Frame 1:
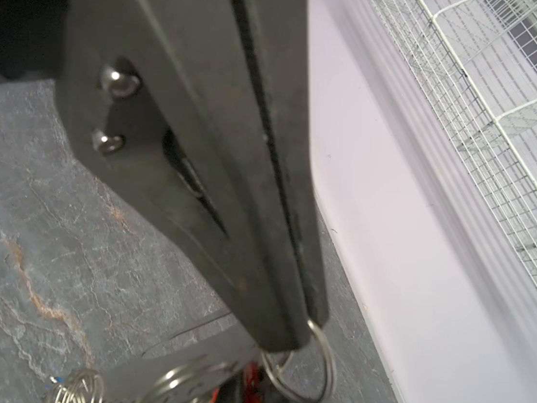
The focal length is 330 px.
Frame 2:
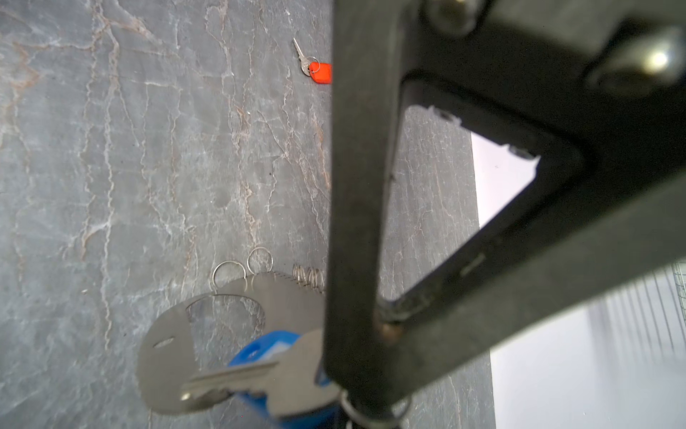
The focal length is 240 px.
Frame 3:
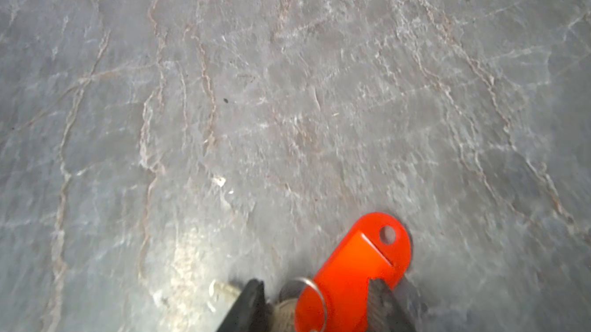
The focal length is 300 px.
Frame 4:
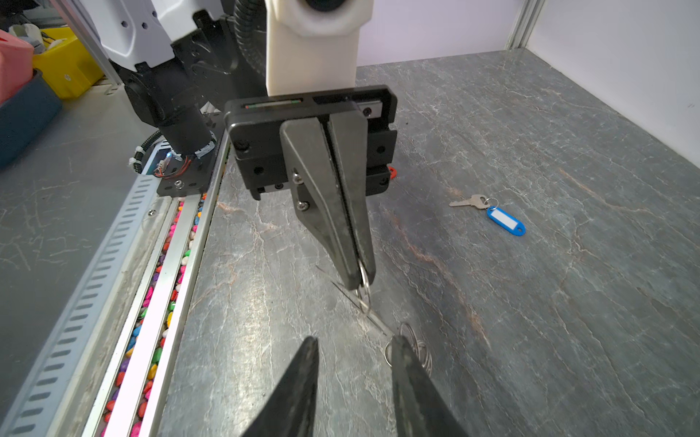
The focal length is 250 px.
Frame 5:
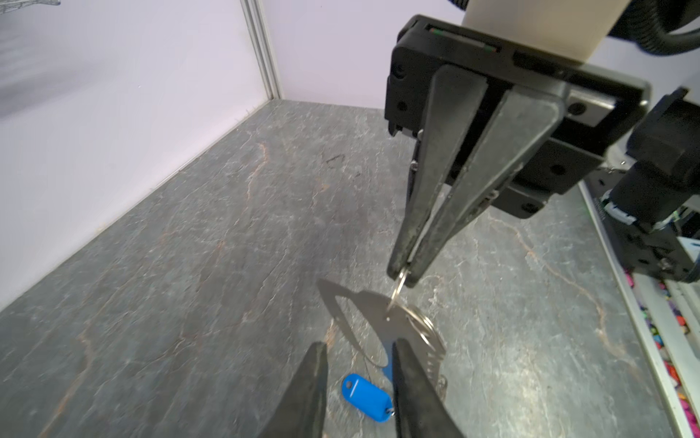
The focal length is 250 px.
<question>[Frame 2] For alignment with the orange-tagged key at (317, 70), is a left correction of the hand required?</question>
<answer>Yes.</answer>
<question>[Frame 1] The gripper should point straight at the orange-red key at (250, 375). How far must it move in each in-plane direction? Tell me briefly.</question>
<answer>Move 1 millimetre right and 9 millimetres up to align with the orange-red key at (250, 375).</answer>
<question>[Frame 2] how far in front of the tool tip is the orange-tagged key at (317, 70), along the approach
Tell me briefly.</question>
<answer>257 millimetres more.</answer>
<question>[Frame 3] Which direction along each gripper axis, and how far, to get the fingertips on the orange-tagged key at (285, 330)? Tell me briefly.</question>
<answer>Should be 9 millimetres left, 14 millimetres down and 2 millimetres back.</answer>
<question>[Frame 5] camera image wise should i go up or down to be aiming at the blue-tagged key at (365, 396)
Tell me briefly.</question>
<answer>Down, in the camera frame.</answer>
